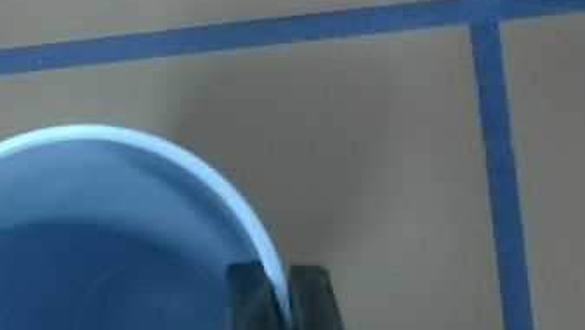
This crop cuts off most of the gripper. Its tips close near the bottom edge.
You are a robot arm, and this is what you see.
Question: What advance is still needed to bring the fingertips level with the cup? Use m. Answer in a sentence.
Answer: Counting only the direction the gripper points, the cup is ahead of the jaw tips by 0.06 m.

Question: is the cup left of the jaws
Answer: Yes

